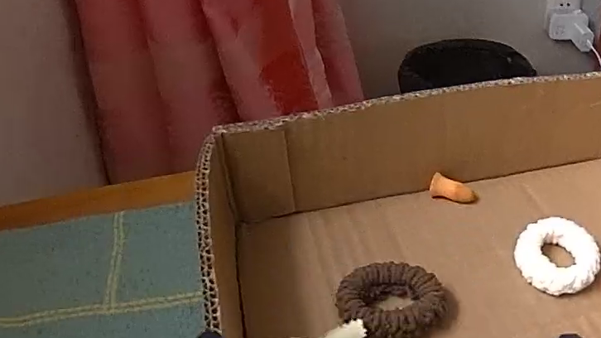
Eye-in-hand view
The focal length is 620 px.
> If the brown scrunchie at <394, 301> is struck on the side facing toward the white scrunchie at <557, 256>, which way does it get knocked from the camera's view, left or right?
left
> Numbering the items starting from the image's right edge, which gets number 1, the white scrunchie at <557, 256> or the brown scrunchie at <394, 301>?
the white scrunchie
